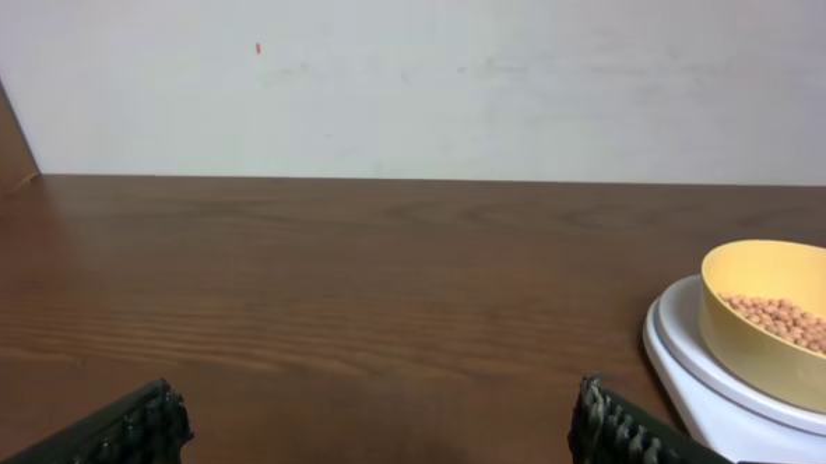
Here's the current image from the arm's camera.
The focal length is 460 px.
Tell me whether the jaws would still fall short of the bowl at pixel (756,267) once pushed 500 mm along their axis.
Nope
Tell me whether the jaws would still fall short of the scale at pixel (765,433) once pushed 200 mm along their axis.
Nope
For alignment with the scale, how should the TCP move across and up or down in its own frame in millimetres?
right: 210 / down: 126
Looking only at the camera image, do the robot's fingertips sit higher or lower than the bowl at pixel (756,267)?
Lower
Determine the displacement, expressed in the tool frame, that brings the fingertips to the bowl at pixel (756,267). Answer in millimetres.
right: 254 / down: 72 / forward: 199
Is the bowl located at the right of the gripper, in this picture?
Yep
